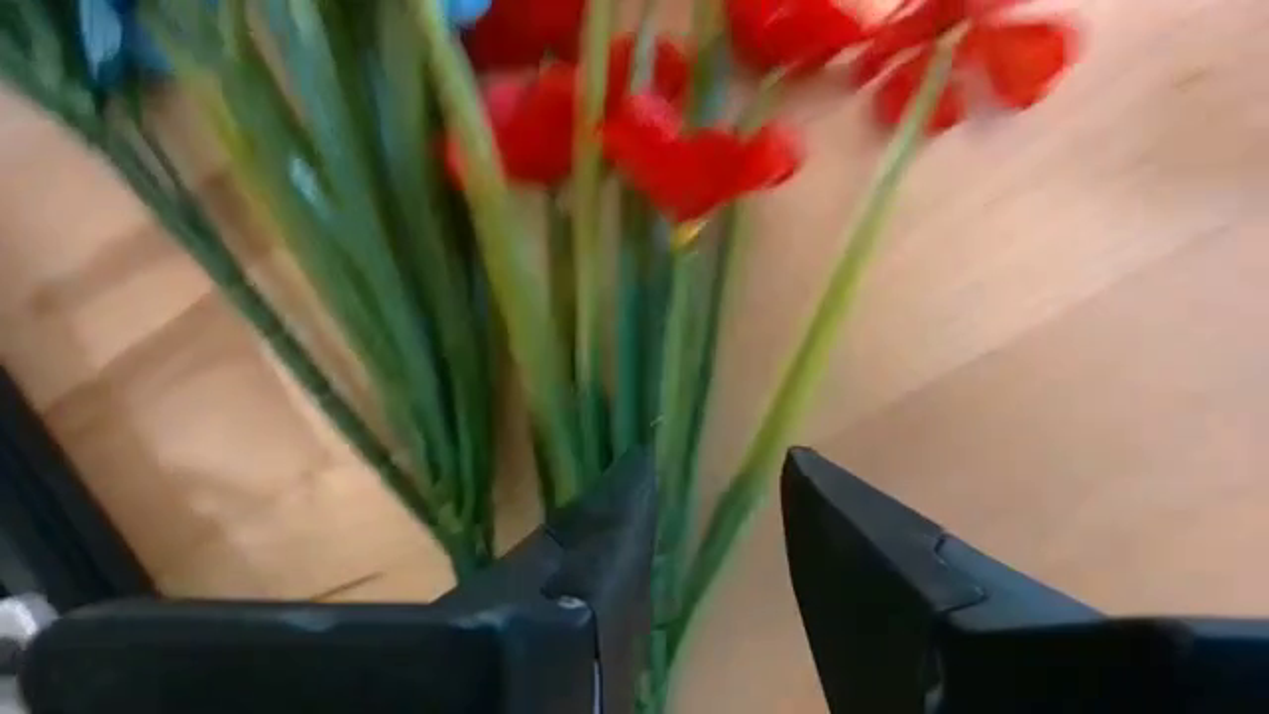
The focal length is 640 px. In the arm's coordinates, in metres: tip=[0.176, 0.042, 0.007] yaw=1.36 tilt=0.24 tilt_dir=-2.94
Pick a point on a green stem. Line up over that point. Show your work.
Green stem: pixel (804, 369)
Going straight down, the gripper lands at: (701, 440)
Gap right in the picture: about 0.020 m
Gap up in the picture: about 0.015 m
Picture right, in the arm's axes = (cos(yaw), sin(yaw)) = (cos(1.36), sin(1.36)) = (0.209, 0.978)
Picture up, in the arm's axes = (-sin(yaw), cos(yaw)) = (-0.978, 0.209)
Move = gap right * picture right + gap up * picture up = 0.020 * (0.209, 0.978) + 0.015 * (-0.978, 0.209) = (-0.010, 0.023) m
Goal = tip + move = (0.176, 0.042) + (-0.010, 0.023) = (0.166, 0.065) m
Distance to move = sqrt((-0.010)^2 + 0.023^2) = 0.025 m
Lined up before moving (within 0.02 m)? 0.025 >= 0.02, so no
